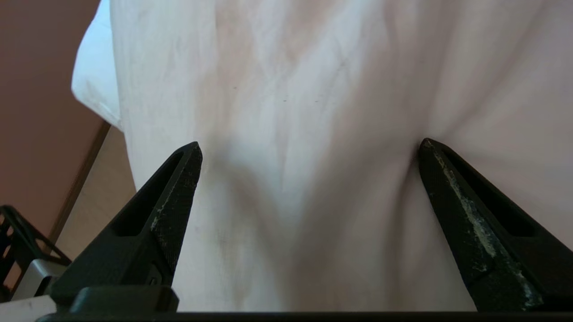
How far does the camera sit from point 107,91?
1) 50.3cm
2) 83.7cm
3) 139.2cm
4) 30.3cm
1
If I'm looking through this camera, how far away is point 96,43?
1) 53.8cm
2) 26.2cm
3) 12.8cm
1
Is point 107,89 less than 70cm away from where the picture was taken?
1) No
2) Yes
2
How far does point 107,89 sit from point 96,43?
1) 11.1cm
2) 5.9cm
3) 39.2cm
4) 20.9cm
1
